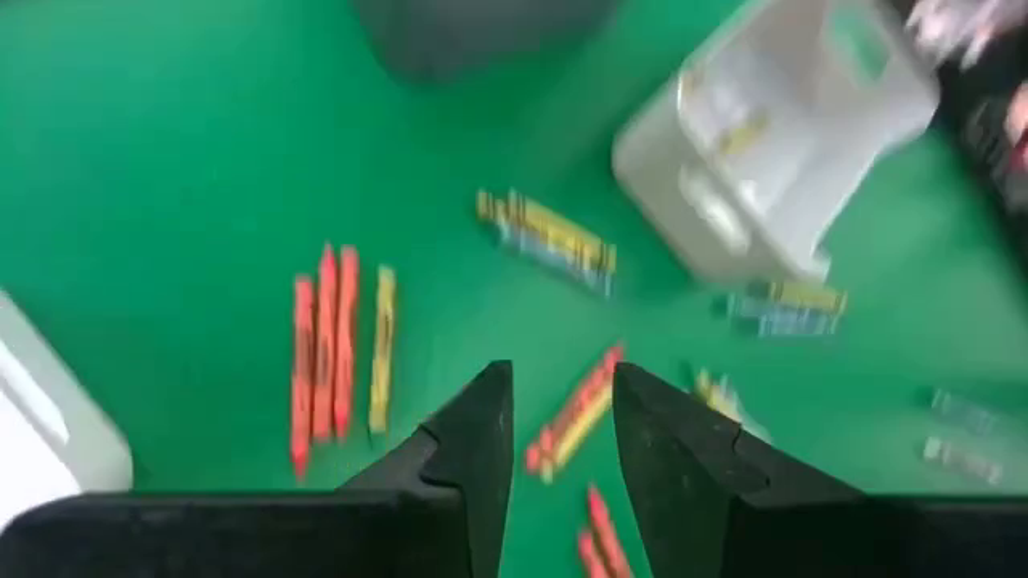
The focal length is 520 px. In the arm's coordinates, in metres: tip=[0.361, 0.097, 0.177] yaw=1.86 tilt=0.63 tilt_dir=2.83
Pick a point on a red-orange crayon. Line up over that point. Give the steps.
Red-orange crayon: at (305, 288)
Spot straight below the gripper: (410, 380)
Error right in the picture ≈ -0.054 m
Error up in the picture ≈ 0.045 m
Picture right, in the arm's axes = (cos(yaw), sin(yaw)) = (cos(1.86), sin(1.86)) = (-0.285, 0.958)
Picture up, in the arm's axes = (-sin(yaw), cos(yaw)) = (-0.958, -0.285)
Move = error right · picture right + error up · picture up = -0.054 · (-0.285, 0.958) + 0.045 · (-0.958, -0.285) = (-0.028, -0.065) m
New position = tip + move = (0.361, 0.097) + (-0.028, -0.065) = (0.333, 0.032) m
Length of the move = √((-0.028)² + (-0.065)²) = 0.071 m
Lined up already (within 0.02 m)? 0.071 ≥ 0.02, so no
